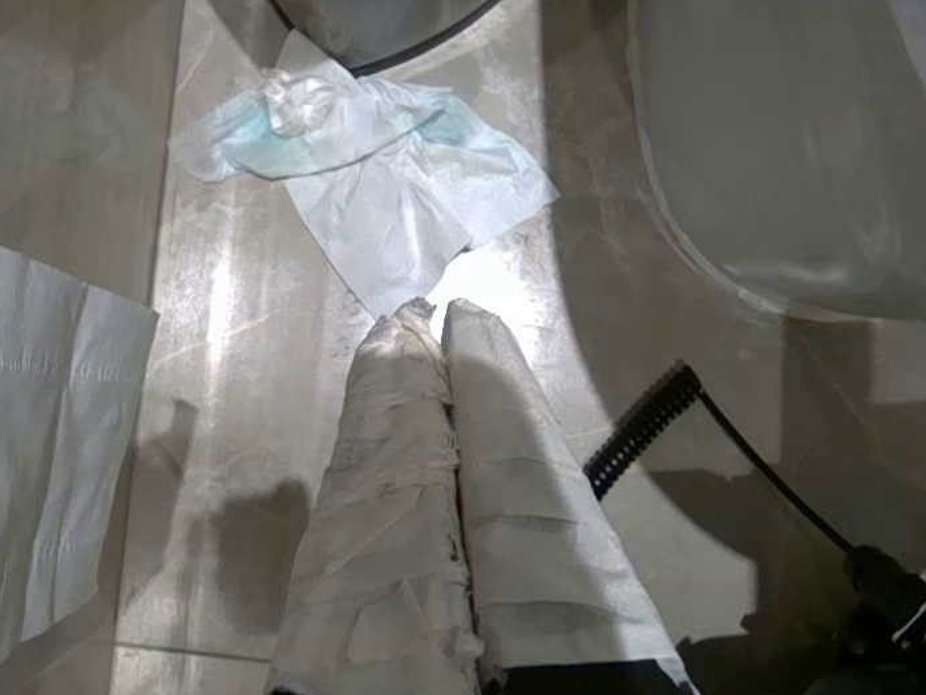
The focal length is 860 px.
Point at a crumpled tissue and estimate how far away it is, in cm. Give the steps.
Position in the image: (366, 158)
Opposite edges: (313, 235), (427, 87)
Span in the image = √((427 − 313)² + (235 − 87)²) = 187 px
True span ≈ 14.0 cm
Distance = focal length × true span / span in the image = 860 × 14.0 / 187 = 64.4 cm
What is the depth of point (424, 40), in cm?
64.3
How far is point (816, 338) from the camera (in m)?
0.65
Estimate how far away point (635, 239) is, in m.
0.65
